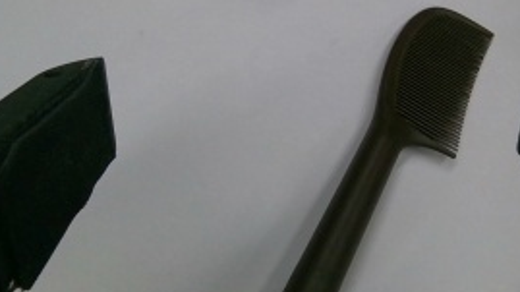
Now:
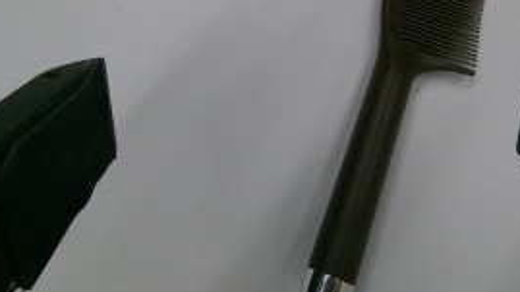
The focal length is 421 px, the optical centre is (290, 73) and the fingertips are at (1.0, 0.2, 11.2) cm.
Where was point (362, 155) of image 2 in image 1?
[347, 204]
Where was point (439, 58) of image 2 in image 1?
[426, 137]
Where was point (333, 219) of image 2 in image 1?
[310, 259]
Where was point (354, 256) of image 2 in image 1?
out of view
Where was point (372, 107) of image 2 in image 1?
[361, 164]
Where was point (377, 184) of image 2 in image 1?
[357, 235]
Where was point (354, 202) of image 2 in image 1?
[334, 246]
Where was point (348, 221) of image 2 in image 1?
[325, 263]
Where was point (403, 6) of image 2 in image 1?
[399, 85]
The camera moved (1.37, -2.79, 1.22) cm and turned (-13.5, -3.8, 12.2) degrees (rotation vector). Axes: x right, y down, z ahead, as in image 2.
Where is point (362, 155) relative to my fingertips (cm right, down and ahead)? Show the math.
Same point in image 1: (347, 204)
Lens distortion: small
Corrected for the turn = (347, 204) rotated by (13.5, 3.8, -12.2) degrees = (388, 85)
Shift in y = 85 - 155 = -70 px
Pixels from centre = 85 - 73 = 12 px
Depth = (focal length * move down - pixels from centre * move ahead) / shift = (421 * (-2.79) - 12 * 1.22) / (-70) = (-1174.59 - 14.64) / (-70) = -1189.23 / (-70) = 17.0 cm
Right of the camera = (x - centre x) * depth / focal length = (362 - 290) * 17.0 / 421 = 2.9 cm
Down from the camera = (y - centre y) * depth / focal length = (155 - 73) * 17.0 / 421 = 3.3 cm
Offset = (right, down, depth) - fingertips = (2.9, 3.3, 17.0) - (1.0, 0.2, 11.2) = (1.9, 3.1, 5.8) cm
Would closing now pinch that exact spot? no
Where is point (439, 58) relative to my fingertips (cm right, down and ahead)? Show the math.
Same point in image 1: (426, 137)
Lens distortion: small
Corrected for the turn = (426, 137) rotated by (13.5, 3.8, -12.2) degrees = (458, 4)
Shift in y = 4 - 58 = -54 px
Pixels from centre = 4 - 73 = -69 px
Depth = (focal length * move down - pixels from centre * move ahead) / shift = (421 * (-2.79) - (-69) * 1.22) / (-54) = (-1174.59 - (-84.18)) / (-54) = -1090.41 / (-54) = 20.2 cm
Right of the camera = (x - centre x) * depth / focal length = (439 - 290) * 20.2 / 421 = 7.1 cm
Down from the camera = (y - centre y) * depth / focal length = (58 - 73) * 20.2 / 421 = -0.7 cm
Offset = (right, down, depth) - fingertips = (7.1, -0.7, 20.2) - (1.0, 0.2, 11.2) = (6.1, -0.9, 9.0) cm
Would closing now pinch that exact spot? no
